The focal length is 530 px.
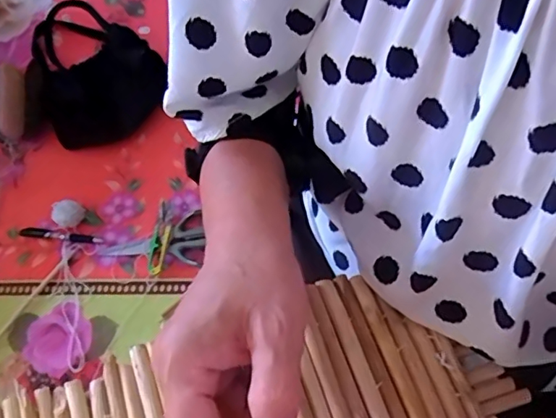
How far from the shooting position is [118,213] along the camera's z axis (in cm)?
84.0

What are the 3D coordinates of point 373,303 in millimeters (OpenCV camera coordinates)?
(59, 58, 328)

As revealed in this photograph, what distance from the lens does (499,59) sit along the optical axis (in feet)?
0.668

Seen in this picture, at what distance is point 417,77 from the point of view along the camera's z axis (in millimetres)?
235

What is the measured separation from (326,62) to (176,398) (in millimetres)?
184

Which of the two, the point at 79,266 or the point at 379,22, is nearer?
the point at 379,22

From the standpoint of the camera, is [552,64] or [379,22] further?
[379,22]

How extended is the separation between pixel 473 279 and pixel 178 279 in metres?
0.559

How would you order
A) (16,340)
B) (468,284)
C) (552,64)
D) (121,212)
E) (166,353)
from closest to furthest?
(552,64)
(166,353)
(468,284)
(16,340)
(121,212)

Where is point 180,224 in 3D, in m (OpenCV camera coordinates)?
(-0.149, 0.024, 0.809)

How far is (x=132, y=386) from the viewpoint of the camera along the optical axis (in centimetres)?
30.8

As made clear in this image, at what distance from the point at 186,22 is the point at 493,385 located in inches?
10.67

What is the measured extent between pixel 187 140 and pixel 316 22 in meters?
0.619

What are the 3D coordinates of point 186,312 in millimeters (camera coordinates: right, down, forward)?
(-42, 47, 242)

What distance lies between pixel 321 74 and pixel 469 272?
0.133 metres

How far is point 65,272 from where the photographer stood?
2.607 ft

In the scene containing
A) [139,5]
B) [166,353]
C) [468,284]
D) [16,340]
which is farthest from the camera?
[139,5]

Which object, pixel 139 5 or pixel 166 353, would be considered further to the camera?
pixel 139 5

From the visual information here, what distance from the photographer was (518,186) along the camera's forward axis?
9.36 inches

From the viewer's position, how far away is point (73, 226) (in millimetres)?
815

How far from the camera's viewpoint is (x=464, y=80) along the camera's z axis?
22.5 centimetres

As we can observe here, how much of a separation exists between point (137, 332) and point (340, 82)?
58.1 cm

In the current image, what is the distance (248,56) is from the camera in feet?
0.944
